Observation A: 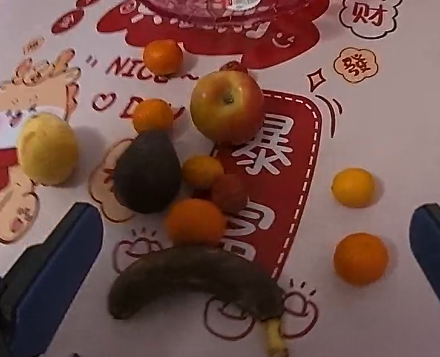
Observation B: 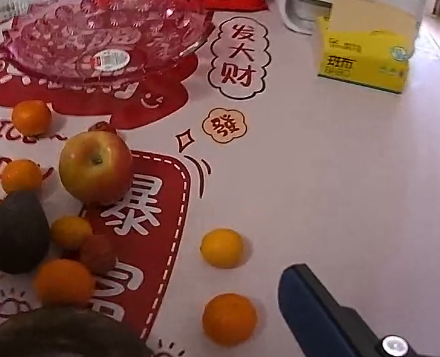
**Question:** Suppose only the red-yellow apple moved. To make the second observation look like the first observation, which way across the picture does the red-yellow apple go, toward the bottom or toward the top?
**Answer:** toward the top

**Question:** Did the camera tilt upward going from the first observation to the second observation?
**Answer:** yes

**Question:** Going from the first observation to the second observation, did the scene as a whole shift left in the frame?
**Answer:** yes

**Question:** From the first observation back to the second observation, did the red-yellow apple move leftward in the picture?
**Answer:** yes

